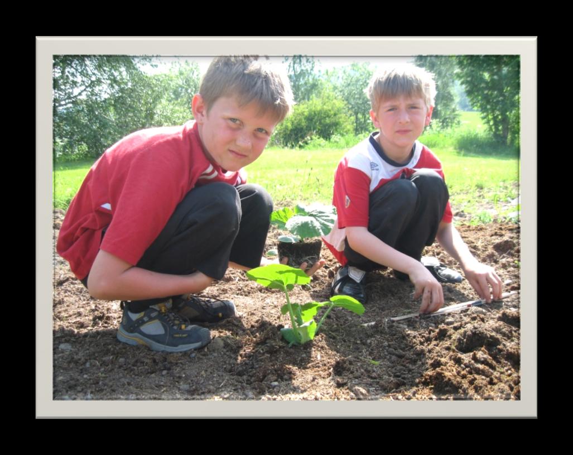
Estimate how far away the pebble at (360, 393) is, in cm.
185.4
